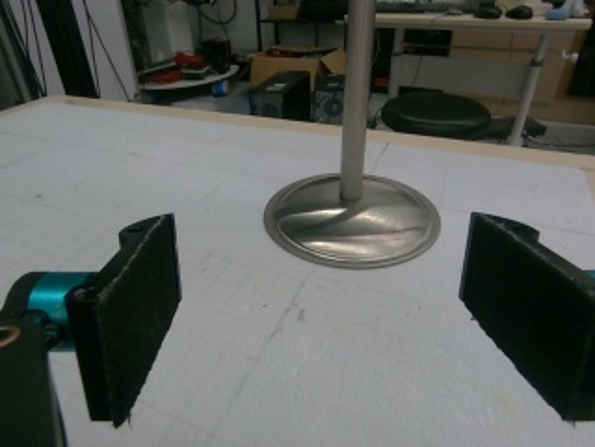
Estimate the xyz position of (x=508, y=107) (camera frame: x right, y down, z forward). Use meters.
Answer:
(1.092, -0.603, 2.137)

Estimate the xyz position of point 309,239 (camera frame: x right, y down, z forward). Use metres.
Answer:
(0.009, 0.012, 0.313)

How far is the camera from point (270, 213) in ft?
1.148

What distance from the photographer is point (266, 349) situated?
0.232m

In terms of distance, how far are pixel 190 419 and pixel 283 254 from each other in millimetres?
139

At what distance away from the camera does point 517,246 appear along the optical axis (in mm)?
86

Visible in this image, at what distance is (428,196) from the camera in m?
0.376

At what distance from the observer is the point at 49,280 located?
0.073 metres

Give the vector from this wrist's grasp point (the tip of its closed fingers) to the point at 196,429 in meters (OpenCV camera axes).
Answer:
(-0.052, 0.093, 0.079)

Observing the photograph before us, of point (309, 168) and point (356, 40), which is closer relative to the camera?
point (356, 40)

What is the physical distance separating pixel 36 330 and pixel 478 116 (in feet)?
4.207

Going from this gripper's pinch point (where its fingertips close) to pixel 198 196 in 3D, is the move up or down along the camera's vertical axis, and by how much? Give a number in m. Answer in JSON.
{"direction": "up", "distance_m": 0.032}

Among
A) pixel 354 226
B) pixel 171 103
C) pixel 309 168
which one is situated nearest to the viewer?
pixel 354 226

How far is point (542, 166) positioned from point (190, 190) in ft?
1.170

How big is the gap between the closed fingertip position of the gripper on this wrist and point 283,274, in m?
0.177

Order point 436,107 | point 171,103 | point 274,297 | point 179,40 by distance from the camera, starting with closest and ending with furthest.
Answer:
point 274,297 → point 436,107 → point 171,103 → point 179,40

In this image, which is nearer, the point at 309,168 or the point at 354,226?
the point at 354,226

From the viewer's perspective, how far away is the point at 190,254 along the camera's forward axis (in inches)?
12.11

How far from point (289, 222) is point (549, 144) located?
2223mm

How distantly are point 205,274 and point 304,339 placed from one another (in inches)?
3.61

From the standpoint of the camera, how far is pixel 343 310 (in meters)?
0.257

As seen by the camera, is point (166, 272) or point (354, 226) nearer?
point (166, 272)

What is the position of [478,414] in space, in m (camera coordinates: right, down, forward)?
(0.087, 0.092, 0.198)

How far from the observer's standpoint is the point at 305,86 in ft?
6.422

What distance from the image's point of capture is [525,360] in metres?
0.083

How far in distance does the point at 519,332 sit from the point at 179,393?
0.577ft

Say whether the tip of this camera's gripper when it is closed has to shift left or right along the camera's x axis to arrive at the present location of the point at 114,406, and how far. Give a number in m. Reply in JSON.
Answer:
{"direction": "left", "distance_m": 0.035}
